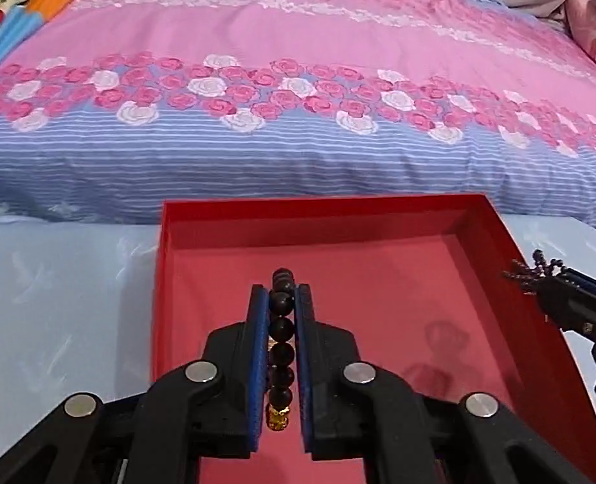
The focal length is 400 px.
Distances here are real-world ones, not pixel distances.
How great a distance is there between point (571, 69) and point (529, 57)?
0.159 metres

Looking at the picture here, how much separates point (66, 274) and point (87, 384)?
8.5cm

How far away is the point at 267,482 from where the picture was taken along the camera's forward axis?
187 millimetres

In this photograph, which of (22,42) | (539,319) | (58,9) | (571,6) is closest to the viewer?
(539,319)

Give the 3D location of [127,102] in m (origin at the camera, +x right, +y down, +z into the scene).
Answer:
(-0.153, -0.122, 0.315)

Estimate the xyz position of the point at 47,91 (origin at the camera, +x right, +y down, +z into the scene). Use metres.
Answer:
(-0.247, -0.141, 0.311)

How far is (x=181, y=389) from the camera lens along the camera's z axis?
2.68 inches

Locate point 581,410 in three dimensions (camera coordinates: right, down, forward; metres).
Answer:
(0.176, 0.111, 0.184)

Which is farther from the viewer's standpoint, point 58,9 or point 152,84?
point 58,9

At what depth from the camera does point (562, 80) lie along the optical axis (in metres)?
0.575

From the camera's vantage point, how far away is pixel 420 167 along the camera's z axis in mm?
334

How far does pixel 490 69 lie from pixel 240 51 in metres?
0.379

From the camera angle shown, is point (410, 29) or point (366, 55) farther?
point (410, 29)

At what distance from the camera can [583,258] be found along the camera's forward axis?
1.065 ft

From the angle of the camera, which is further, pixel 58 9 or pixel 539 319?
pixel 58 9

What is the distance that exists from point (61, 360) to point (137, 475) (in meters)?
0.208

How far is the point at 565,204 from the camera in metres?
0.382

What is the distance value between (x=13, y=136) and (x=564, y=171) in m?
0.558

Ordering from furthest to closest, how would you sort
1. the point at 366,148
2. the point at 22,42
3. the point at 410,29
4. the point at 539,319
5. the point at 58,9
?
the point at 410,29, the point at 58,9, the point at 22,42, the point at 366,148, the point at 539,319

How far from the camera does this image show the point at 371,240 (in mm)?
303

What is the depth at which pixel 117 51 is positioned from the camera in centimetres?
37.0

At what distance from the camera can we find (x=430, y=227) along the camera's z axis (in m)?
0.307

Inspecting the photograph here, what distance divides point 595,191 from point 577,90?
327 millimetres
